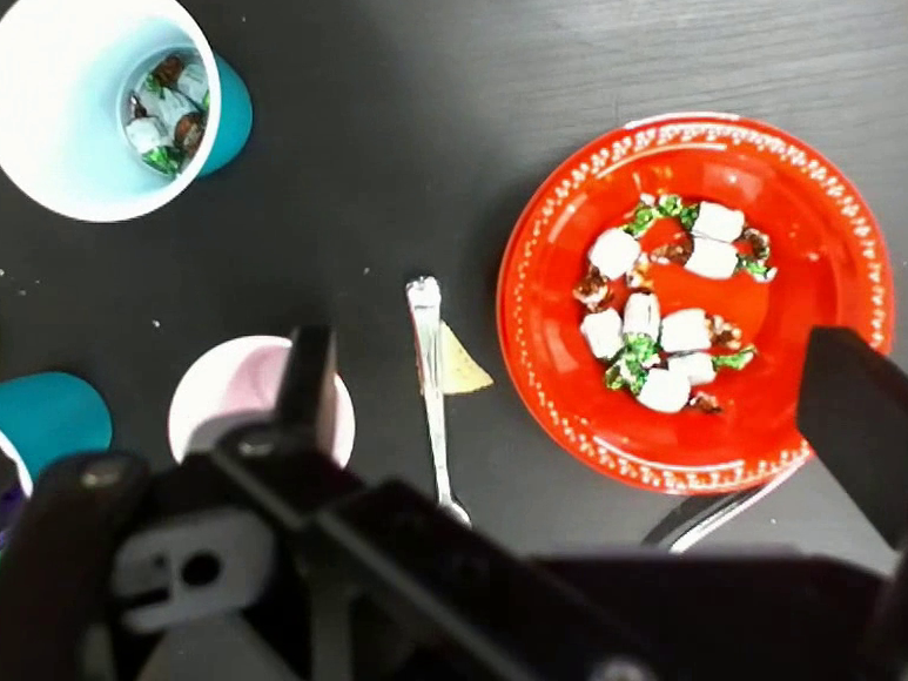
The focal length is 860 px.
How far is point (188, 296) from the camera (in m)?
0.463
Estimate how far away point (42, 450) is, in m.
0.387
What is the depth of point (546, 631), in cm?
7.4
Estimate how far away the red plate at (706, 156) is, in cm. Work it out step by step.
True span ≈ 17.4 cm
Edges: (574, 453), (806, 146)
Apparent span = sqrt((806 - 574)^2 + (453 - 146)^2) = 385 px
Distance = focal length * true span / apparent span = 860 * 17.4 / 385 = 38.9 cm
